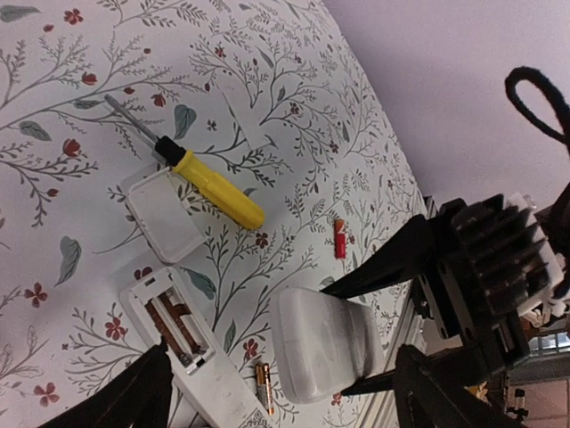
camera range to the surface at (216, 136) = 9.4 inches
the surface at (368, 50) distance from viewpoint = 22.0 inches
the surface at (284, 226) farther than the surface at (436, 229) by = 4.4 inches
the surface at (216, 136) to the surface at (368, 50) straight line = 18.9 inches
